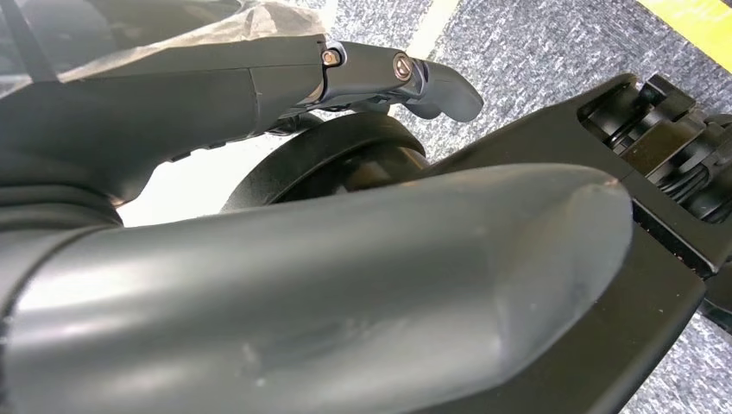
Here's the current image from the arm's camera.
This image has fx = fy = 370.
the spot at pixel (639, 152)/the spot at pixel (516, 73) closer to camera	The spot at pixel (639, 152).
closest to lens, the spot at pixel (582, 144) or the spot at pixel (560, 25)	The spot at pixel (582, 144).
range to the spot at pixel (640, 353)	134 mm.
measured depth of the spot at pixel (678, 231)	166 mm.
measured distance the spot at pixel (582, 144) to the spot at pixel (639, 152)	33 mm.
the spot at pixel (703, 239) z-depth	165 mm.
